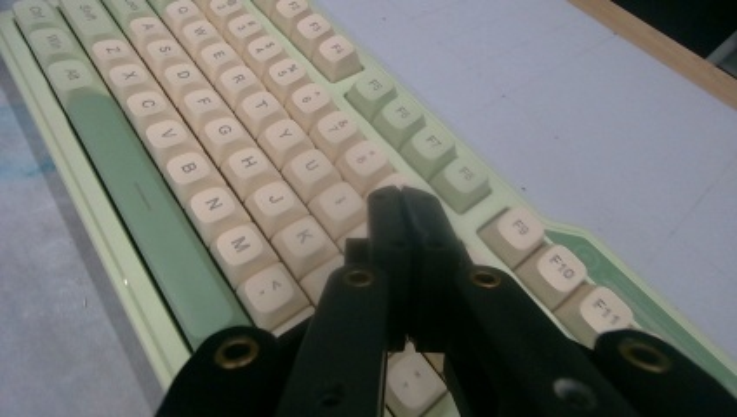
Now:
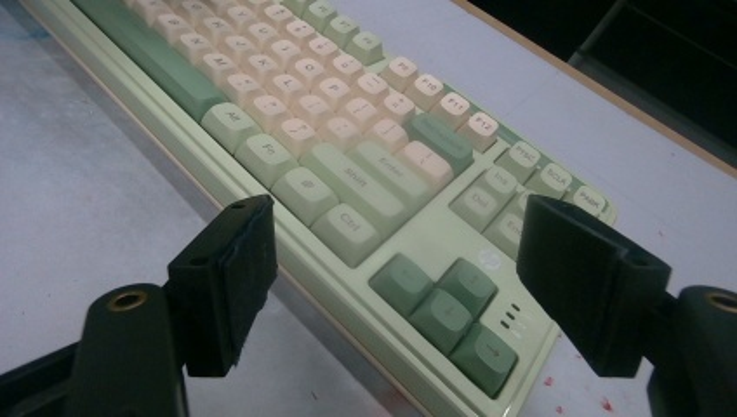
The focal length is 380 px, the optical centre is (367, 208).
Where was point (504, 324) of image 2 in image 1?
out of view
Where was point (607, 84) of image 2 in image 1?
out of view
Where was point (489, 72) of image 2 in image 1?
[646, 145]
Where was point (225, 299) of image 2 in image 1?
on the gripper
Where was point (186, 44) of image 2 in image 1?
[197, 214]
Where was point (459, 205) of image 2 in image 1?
out of view
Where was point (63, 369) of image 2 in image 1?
on the gripper
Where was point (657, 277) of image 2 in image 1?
on the gripper
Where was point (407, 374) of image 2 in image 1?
out of view
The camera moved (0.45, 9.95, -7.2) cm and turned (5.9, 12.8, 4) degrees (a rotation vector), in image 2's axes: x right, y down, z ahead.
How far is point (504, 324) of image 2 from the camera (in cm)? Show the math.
Same point in image 1: out of view, so can't triangulate
Depth by eye ≈ 14.3 cm
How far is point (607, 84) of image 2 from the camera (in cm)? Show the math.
Same point in image 1: out of view, so can't triangulate
Depth by eye ≈ 142.2 cm
